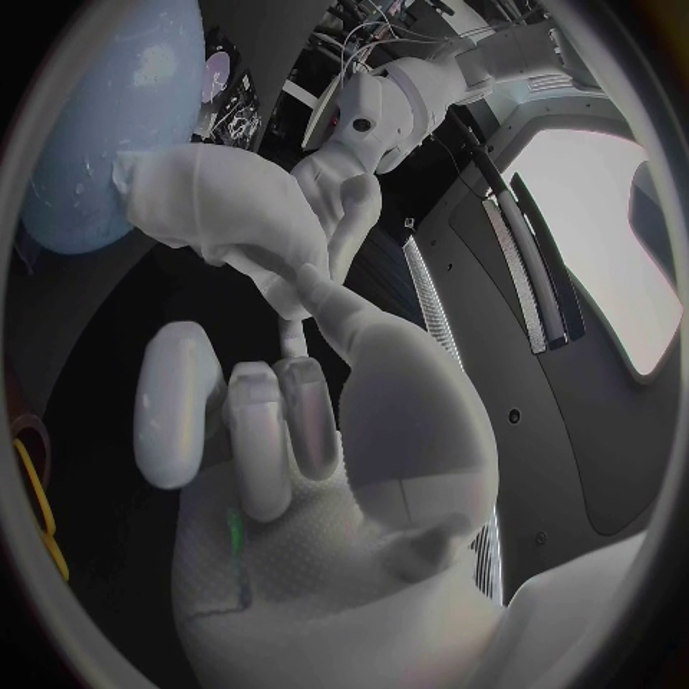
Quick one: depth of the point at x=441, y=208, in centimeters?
Depth: 216.1 centimeters.
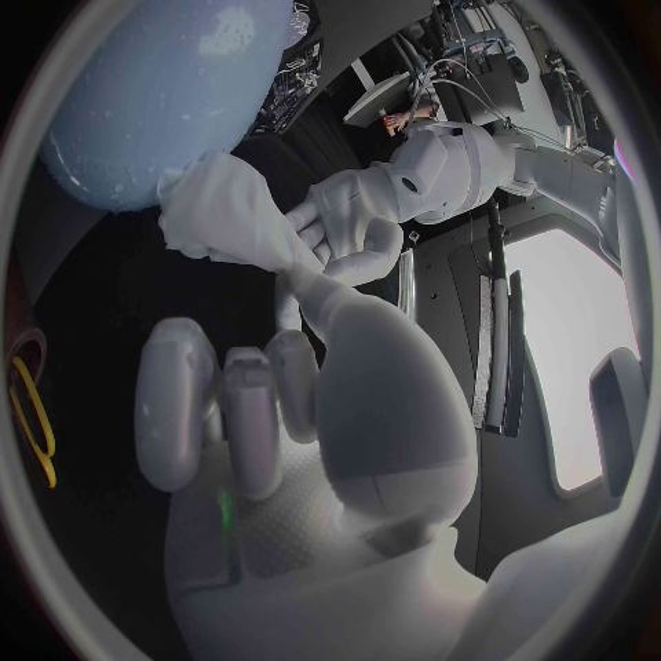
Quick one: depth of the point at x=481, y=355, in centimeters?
Depth: 39.7 centimeters.
